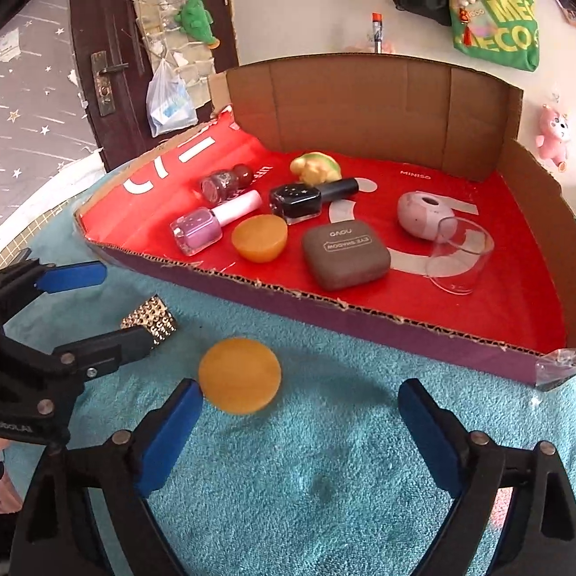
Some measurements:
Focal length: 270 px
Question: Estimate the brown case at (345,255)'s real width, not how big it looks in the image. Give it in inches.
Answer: 1.9 in.

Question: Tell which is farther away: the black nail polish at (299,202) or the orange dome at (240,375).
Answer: The black nail polish.

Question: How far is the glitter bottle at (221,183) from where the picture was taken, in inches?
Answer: 9.0 in.

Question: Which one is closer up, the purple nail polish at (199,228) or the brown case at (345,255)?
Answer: The brown case.

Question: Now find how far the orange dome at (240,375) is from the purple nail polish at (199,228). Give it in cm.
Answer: 12.2 cm.

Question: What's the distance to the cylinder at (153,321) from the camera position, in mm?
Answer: 137 mm.

